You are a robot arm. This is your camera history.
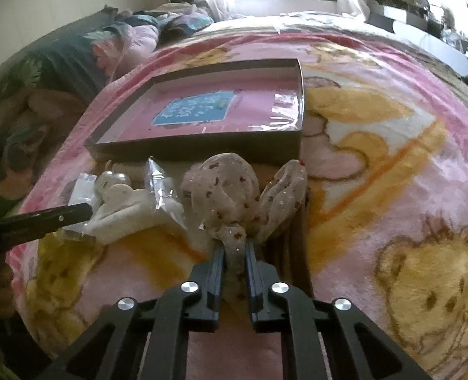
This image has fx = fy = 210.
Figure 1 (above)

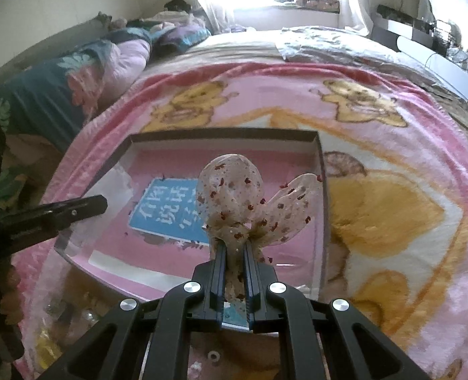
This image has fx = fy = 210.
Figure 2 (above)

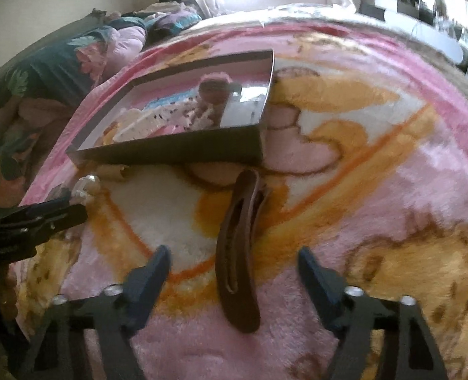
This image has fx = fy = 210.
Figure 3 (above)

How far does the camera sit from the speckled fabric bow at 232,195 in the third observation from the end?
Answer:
125 millimeters
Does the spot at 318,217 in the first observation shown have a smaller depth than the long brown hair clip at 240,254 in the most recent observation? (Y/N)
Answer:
N
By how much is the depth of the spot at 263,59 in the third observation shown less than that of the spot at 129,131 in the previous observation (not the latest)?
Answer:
110 millimeters
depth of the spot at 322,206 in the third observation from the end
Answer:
156 millimeters
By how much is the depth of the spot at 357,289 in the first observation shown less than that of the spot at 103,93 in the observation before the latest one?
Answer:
377 millimeters
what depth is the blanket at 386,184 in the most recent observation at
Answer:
137 millimeters
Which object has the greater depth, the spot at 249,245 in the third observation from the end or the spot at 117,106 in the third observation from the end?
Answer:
The spot at 117,106 in the third observation from the end
